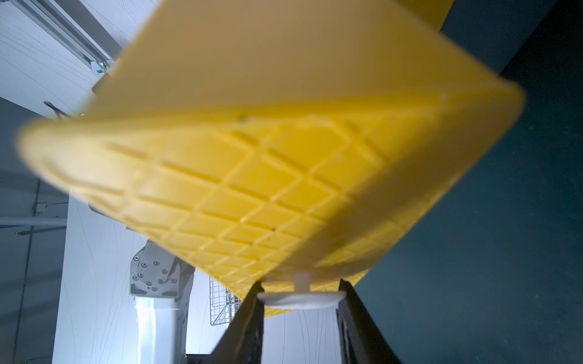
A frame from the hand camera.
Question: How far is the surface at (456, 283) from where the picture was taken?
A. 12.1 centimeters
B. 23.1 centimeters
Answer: B

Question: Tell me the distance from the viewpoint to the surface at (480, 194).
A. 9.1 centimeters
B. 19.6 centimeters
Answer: B

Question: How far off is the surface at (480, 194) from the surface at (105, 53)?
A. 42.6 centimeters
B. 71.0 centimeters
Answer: B

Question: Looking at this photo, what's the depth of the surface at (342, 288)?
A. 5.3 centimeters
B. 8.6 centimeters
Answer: B

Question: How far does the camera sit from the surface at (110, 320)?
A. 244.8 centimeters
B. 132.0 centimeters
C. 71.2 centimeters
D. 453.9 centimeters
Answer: C

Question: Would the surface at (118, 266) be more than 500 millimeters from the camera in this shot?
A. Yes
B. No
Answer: A

